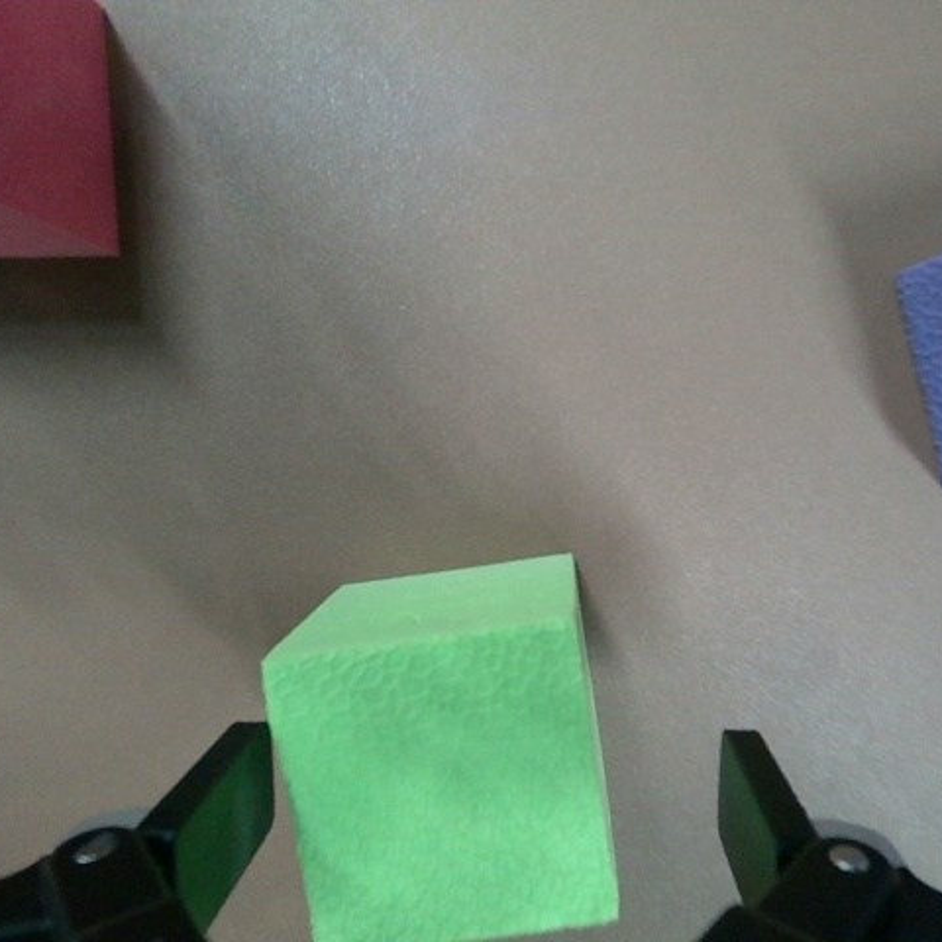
The left-right offset of the red block at (14, 181) with respect to the end effector is 9 cm to the left.
The scene depth at the green block at (432, 715) is 14 cm.
In the gripper's own frame, the red block at (14, 181)'s up/down displacement from the approach line is 12 cm up.
